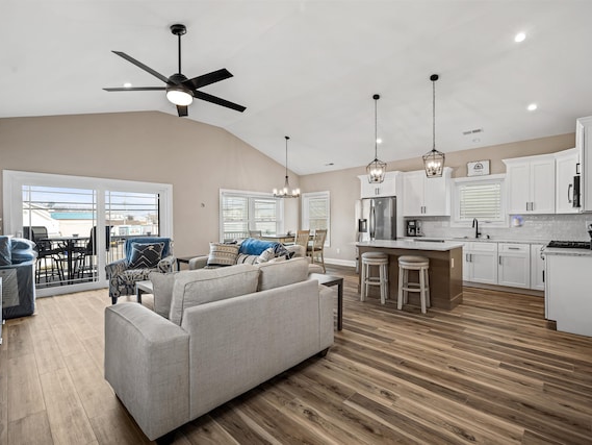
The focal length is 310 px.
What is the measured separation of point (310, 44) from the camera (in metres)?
3.78

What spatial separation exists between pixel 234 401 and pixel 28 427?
121cm

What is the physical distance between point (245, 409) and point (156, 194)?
5437mm

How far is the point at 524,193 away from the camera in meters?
5.10

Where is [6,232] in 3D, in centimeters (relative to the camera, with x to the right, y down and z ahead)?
(-437, 16, 483)

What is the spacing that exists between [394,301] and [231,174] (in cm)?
497

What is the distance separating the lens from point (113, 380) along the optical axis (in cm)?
206

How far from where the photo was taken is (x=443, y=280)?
13.7 ft

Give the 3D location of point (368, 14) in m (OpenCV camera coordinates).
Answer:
(0.77, -2.19, 3.19)

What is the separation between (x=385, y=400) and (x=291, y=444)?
746 mm

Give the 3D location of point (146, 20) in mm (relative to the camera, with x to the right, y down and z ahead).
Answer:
(-1421, -1923, 2982)

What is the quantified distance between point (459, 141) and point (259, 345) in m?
5.55

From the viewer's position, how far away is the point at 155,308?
2.21 meters

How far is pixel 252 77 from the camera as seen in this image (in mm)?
4690

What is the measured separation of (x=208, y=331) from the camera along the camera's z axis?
6.12ft

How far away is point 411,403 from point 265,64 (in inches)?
168

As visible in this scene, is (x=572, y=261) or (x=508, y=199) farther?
(x=508, y=199)

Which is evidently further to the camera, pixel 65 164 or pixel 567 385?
pixel 65 164

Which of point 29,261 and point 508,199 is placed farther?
point 508,199

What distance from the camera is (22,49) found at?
3.03m

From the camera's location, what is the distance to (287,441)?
173cm

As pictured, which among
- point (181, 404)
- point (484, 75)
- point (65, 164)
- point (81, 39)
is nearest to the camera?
point (181, 404)

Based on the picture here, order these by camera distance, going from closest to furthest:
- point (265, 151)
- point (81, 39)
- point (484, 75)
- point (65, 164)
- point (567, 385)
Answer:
1. point (567, 385)
2. point (81, 39)
3. point (484, 75)
4. point (65, 164)
5. point (265, 151)
